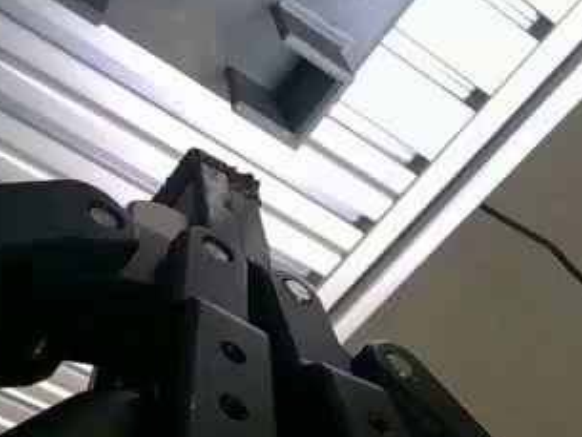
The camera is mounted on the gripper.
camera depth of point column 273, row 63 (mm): 329
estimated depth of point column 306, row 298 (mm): 129
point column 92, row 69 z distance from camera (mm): 325
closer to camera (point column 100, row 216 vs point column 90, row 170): point column 100, row 216
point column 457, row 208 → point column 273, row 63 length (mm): 123
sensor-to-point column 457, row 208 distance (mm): 387
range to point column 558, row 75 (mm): 362
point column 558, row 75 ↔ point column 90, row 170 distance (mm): 219
